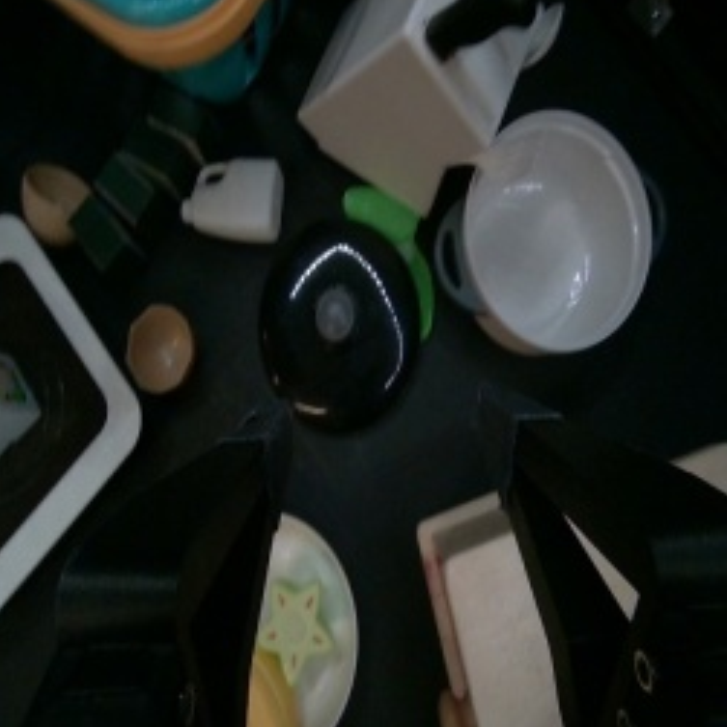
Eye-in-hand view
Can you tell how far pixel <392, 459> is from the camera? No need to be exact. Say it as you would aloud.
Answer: Thirty-two centimetres
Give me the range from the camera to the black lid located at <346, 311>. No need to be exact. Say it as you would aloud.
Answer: Thirty centimetres
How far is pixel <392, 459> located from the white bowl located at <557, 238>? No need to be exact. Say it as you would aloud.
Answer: Seventeen centimetres
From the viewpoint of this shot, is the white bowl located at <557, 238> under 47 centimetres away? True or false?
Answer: True
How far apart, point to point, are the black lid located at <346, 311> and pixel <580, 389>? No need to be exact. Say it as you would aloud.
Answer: Eighteen centimetres
